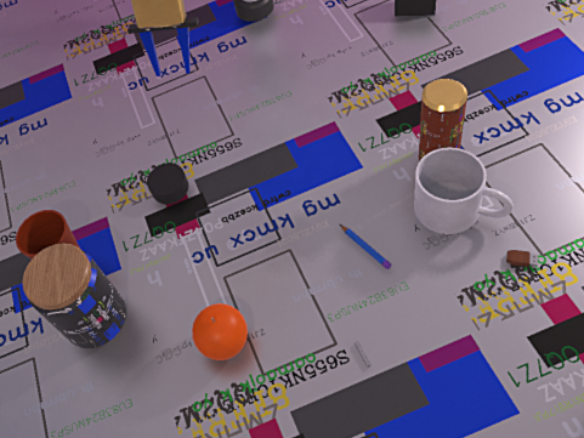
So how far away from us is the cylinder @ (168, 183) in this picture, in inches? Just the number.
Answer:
36.6
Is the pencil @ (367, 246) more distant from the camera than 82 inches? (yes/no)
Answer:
No.
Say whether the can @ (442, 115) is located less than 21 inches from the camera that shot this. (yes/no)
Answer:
No.
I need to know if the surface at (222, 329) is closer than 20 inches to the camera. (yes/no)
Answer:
No.
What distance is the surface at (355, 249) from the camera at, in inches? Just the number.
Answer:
34.1
